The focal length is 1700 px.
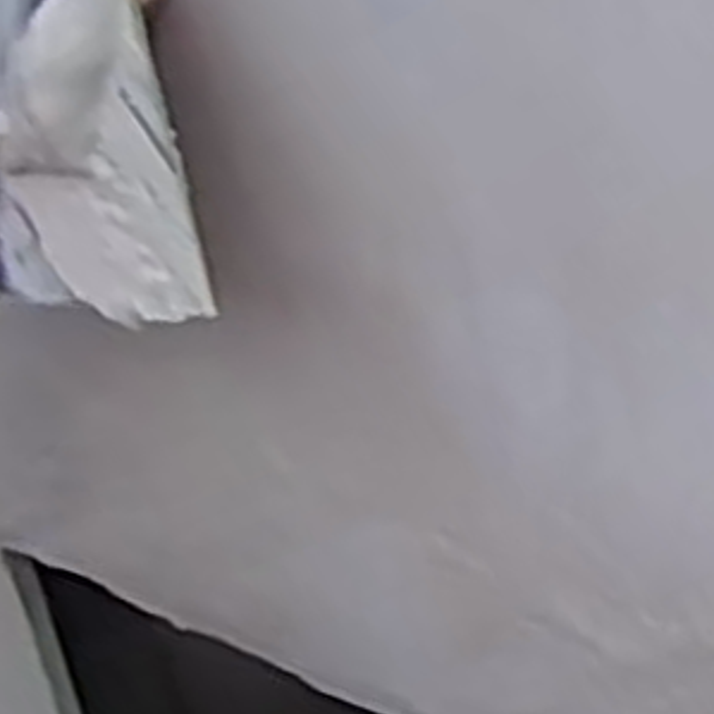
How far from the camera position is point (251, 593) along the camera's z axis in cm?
61.5

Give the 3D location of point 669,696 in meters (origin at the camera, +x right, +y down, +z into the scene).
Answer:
(0.096, 0.105, 0.518)

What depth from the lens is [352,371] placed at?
0.543m

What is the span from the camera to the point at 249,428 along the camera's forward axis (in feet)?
1.908

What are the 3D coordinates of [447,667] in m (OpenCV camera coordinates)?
(0.031, 0.106, 0.579)

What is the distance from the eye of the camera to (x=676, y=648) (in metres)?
0.499

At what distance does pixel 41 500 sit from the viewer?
68.2cm

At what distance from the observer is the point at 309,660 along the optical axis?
2.049 ft

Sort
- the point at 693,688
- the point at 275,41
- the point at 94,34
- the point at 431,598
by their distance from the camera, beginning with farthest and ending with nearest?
the point at 431,598
the point at 693,688
the point at 275,41
the point at 94,34

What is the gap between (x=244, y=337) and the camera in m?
0.560

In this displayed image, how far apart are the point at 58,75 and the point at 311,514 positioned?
0.678ft

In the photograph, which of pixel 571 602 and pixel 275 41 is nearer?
pixel 275 41

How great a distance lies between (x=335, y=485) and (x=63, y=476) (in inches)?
5.33

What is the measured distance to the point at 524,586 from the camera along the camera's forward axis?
531 millimetres

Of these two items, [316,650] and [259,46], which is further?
[316,650]

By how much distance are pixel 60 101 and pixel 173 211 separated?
0.125 ft

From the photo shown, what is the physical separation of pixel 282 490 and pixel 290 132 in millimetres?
149

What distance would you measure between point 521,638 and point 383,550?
5.8cm

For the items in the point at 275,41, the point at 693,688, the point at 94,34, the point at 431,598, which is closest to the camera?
the point at 94,34

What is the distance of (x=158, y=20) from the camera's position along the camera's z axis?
467 millimetres

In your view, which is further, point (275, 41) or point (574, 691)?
point (574, 691)

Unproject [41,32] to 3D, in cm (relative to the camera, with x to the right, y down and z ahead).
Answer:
(-7.6, -7.9, 42.4)

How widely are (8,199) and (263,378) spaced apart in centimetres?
12.8
